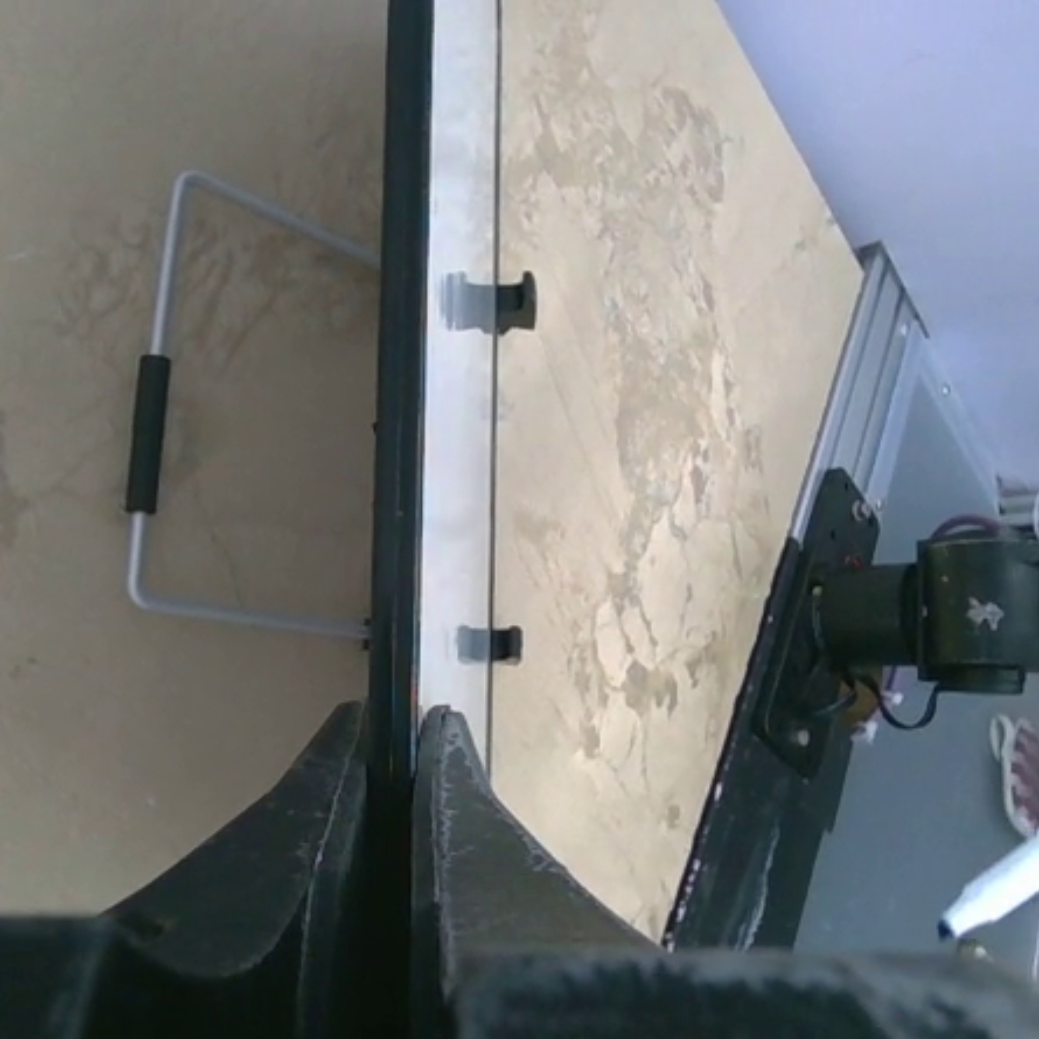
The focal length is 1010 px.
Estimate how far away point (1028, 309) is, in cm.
74.8
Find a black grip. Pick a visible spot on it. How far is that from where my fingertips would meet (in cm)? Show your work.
Where the fingertips would meet: at (398, 729), depth ≈ 14.8 cm
Black grip: at (150, 386), depth ≈ 33.6 cm
Ahead = object depth - fingertip depth = 33.6 - 14.8 = 18.8 cm
Right of the fingertips ≈ -9.3 cm
Down from the fingertips ≈ -8.4 cm
Total distance = sqrt(ahead^2 + right^2 + down^2) = sqrt(18.8^2 + (-9.3)^2 + (-8.4)^2) = 22.6 cm
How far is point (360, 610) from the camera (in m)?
0.40
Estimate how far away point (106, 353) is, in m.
0.33
